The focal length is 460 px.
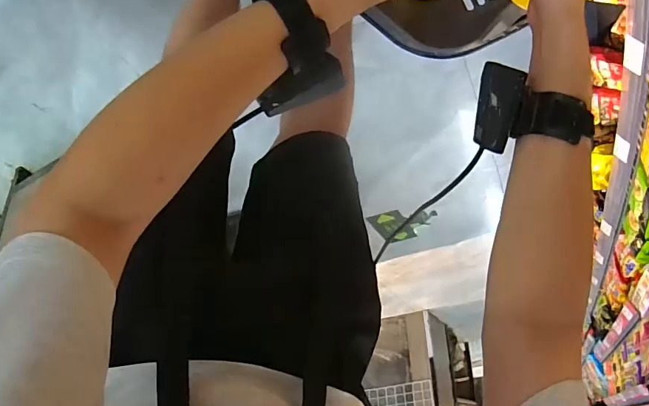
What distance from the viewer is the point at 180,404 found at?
376 millimetres

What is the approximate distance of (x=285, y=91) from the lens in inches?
13.11

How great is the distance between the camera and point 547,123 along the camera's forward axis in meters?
0.319

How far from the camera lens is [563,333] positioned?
283mm

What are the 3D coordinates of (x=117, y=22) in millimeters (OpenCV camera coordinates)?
(-526, -450, 992)

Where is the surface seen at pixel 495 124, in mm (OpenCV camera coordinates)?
(133, -61, 333)

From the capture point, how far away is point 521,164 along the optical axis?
342 mm

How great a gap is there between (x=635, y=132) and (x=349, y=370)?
2.602 ft

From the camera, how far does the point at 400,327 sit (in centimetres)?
349.1

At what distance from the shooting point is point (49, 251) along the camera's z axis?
0.638ft

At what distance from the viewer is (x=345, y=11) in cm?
29.5

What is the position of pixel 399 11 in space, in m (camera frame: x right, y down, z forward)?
(0.108, -0.286, 0.631)

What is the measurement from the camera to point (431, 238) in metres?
2.232
